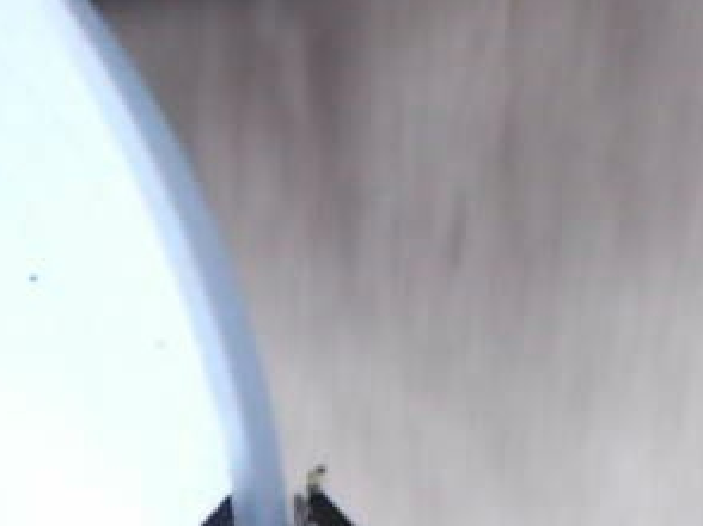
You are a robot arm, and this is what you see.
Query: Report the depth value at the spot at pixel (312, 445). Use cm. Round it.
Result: 26 centimeters.
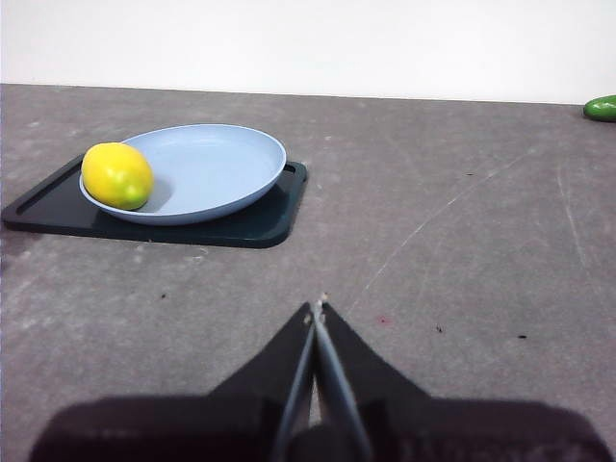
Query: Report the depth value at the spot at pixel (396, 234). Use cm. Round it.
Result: 39 centimeters.
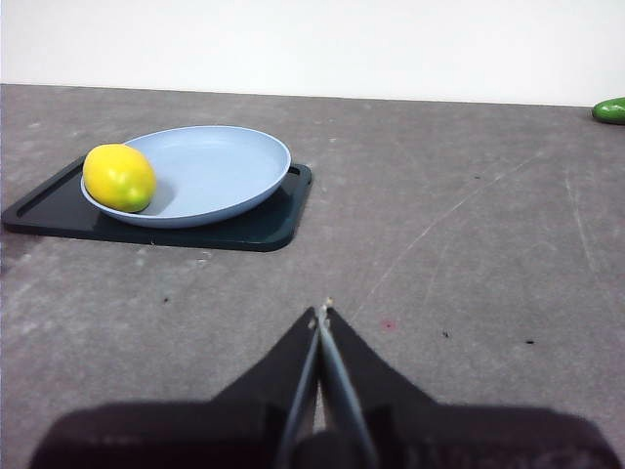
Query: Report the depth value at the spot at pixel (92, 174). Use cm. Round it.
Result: 38 centimeters.
